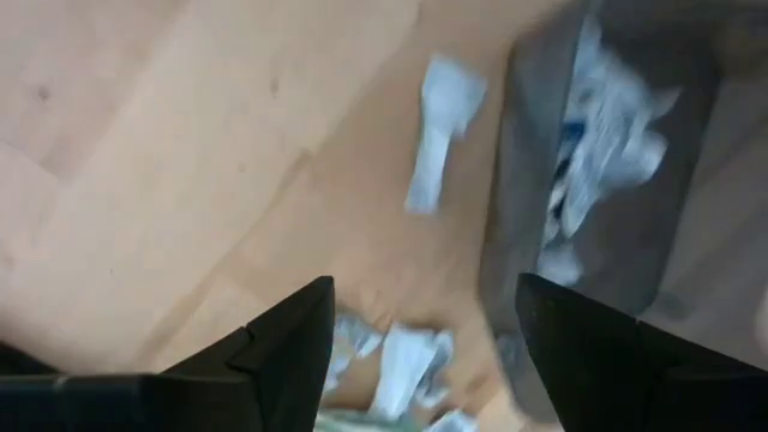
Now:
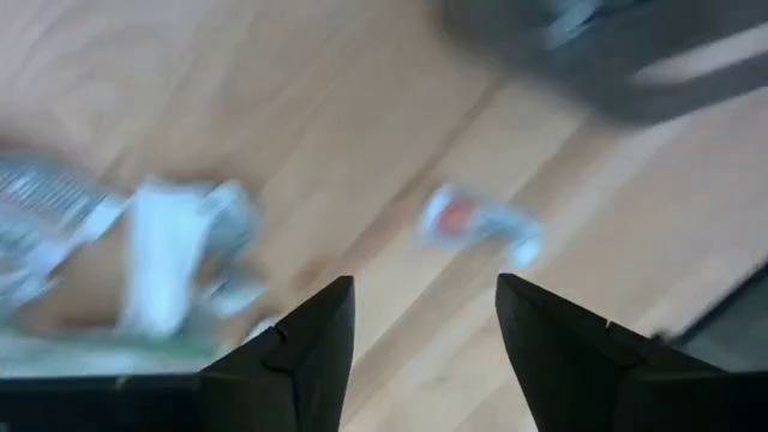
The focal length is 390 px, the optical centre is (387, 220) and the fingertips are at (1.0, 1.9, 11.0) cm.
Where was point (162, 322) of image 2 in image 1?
[393, 409]
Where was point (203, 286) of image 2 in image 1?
[417, 389]
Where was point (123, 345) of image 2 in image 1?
[368, 422]
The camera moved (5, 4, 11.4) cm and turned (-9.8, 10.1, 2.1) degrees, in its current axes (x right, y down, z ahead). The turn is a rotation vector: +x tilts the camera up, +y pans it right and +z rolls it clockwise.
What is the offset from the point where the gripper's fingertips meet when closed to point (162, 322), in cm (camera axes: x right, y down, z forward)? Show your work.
Same point in image 1: (393, 409)
Lens distortion: small
With the camera's turn undone = (393, 409) rotated by (9.8, -10.1, -2.1) degrees = (331, 335)
Shift in x = 331 - 162 = 169 px
Pixels from centre = 331 - 387 = -56 px
Depth = (focal length × move right - pixels from centre × move ahead) / shift = (390 × 5 - (-56) × 11.4) / 169 = (1950 - (-638.4)) / 169 = 2588.4 / 169 = 15.3 cm
Right of the camera = (x - centre x) × depth / focal length = (162 - 387) × 15.3 / 390 = -8.8 cm
Down from the camera = (y - centre y) × depth / focal length = (322 - 220) × 15.3 / 390 = 4.0 cm
Offset = (right, down, depth) - fingertips = (-8.8, 4.0, 15.3) - (1.0, 1.9, 11.0) = (-9.8, 2.1, 4.3) cm
Between the fingers? no
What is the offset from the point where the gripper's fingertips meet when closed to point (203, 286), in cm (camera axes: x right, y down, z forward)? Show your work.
Same point in image 1: (417, 389)
Lens distortion: small
With the camera's turn undone = (417, 389) rotated by (9.8, -10.1, -2.1) degrees = (353, 315)
Shift in x = 353 - 203 = 150 px
Pixels from centre = 353 - 387 = -34 px
Depth = (focal length × move right - pixels from centre × move ahead) / shift = (390 × 5 - (-34) × 11.4) / 150 = (1950 - (-387.6)) / 150 = 2337.6 / 150 = 15.6 cm
Right of the camera = (x - centre x) × depth / focal length = (203 - 387) × 15.6 / 390 = -7.4 cm
Down from the camera = (y - centre y) × depth / focal length = (286 - 220) × 15.6 / 390 = 2.6 cm
Offset = (right, down, depth) - fingertips = (-7.4, 2.6, 15.6) - (1.0, 1.9, 11.0) = (-8.4, 0.7, 4.6) cm
Between the fingers? no
